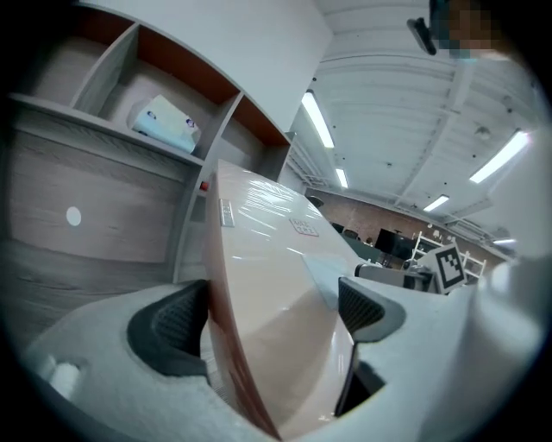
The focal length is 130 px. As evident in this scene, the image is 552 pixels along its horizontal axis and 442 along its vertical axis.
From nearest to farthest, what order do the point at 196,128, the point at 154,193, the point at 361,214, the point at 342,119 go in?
the point at 196,128 → the point at 154,193 → the point at 342,119 → the point at 361,214

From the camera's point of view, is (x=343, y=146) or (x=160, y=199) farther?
(x=343, y=146)

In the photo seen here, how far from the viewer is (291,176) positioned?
4.539 metres

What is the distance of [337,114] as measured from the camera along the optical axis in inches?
66.27

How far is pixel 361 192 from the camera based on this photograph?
13.598 feet

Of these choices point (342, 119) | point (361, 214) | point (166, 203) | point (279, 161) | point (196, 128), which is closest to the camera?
point (196, 128)

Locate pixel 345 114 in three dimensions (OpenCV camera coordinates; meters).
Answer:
(1.129, -1.669, 1.607)

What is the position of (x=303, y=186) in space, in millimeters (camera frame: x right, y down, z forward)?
(1168, -1345, 5237)

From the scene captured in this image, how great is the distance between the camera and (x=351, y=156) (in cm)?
268.6

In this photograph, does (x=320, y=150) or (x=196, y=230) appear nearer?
(x=196, y=230)

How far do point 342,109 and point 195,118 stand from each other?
89.47 inches

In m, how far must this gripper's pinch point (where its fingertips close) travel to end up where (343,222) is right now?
5.138

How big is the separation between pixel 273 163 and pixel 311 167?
389.4 cm

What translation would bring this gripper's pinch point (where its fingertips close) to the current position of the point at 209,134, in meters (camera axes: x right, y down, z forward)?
(-0.175, -0.269, 0.168)

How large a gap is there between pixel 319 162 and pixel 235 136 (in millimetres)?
3793

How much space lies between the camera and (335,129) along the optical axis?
6.829ft

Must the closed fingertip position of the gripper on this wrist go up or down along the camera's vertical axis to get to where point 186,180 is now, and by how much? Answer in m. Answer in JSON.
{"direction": "up", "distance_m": 0.156}

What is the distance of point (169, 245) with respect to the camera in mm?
324

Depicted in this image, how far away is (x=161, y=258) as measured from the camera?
340 mm

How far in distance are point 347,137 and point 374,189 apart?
96.30 inches

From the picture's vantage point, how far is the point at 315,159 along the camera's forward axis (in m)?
3.510

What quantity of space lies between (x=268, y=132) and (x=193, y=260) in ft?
1.765

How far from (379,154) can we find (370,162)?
435 mm

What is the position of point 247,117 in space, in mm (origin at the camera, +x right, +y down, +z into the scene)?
(-86, -322, 352)

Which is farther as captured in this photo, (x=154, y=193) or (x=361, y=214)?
(x=361, y=214)

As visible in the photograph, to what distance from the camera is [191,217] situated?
386 mm

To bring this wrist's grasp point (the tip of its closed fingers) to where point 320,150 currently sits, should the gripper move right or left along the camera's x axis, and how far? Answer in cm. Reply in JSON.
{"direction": "right", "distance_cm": 114.6}
